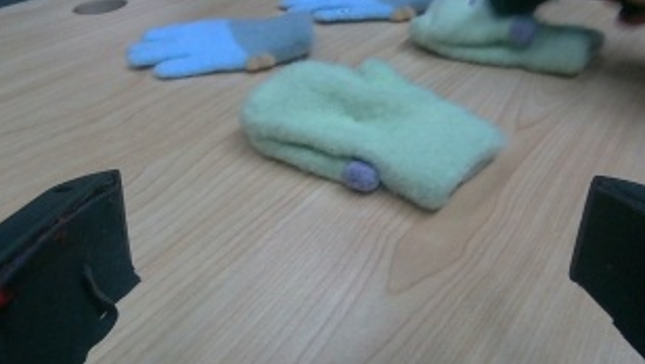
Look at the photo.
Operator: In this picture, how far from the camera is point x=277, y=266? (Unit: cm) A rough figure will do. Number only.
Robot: 17
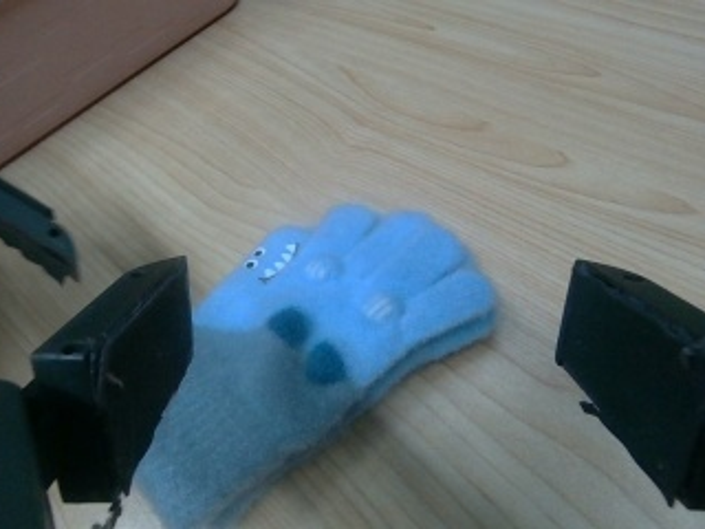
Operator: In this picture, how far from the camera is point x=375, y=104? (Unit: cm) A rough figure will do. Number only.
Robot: 26
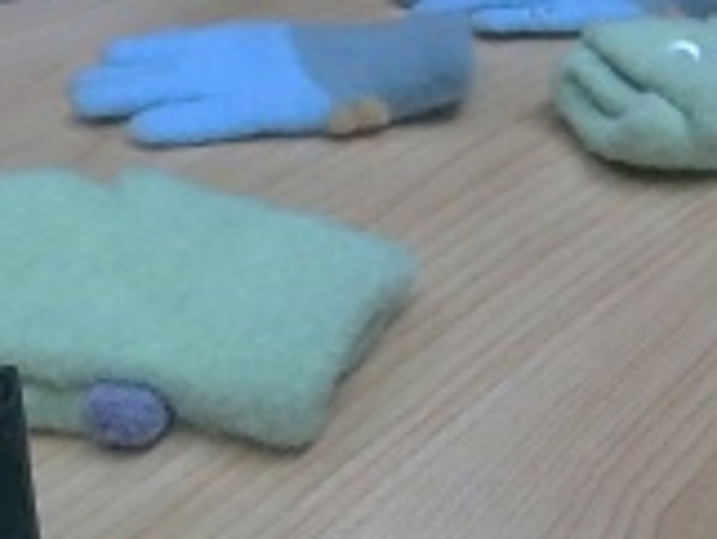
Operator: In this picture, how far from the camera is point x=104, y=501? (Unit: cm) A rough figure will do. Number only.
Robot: 18
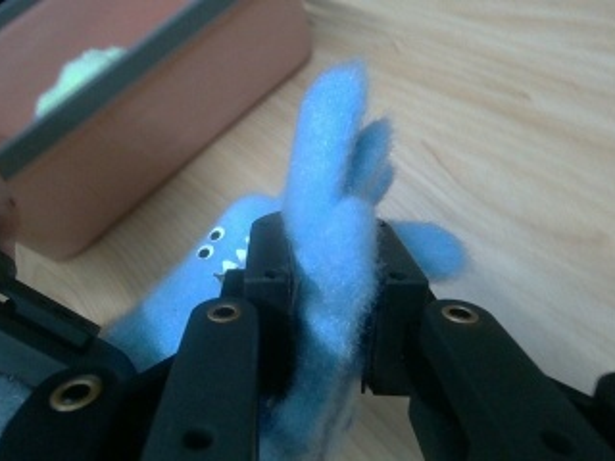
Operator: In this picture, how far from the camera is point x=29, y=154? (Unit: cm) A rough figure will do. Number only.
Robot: 20
